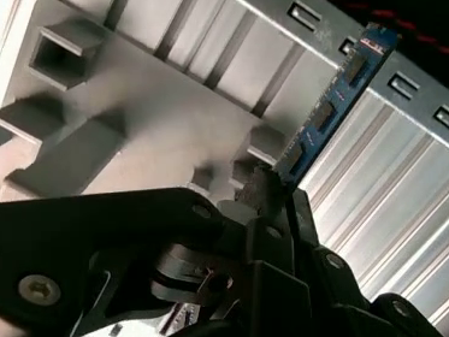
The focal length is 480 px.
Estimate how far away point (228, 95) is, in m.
0.34
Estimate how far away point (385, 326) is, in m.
0.10
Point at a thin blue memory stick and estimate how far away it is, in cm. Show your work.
Pixel: (378, 41)
Edge pixels: (281, 179), (386, 29)
Size in pixels = √((386 - 281)² + (179 - 29)²) = 183 px
Actual size ≈ 5.6 cm
Distance from the camera = focal length × actual size / size in pixels = 480 × 5.6 / 183 = 14.7 cm
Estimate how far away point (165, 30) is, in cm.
32.6
